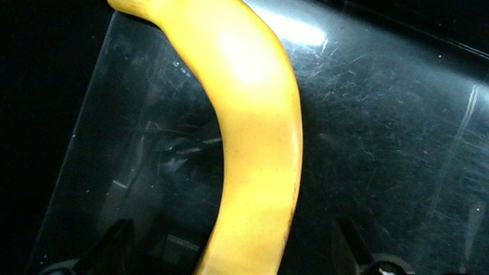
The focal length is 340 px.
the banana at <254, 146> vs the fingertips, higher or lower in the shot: Higher.
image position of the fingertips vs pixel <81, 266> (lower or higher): Higher.
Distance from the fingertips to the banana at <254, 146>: 52 mm.
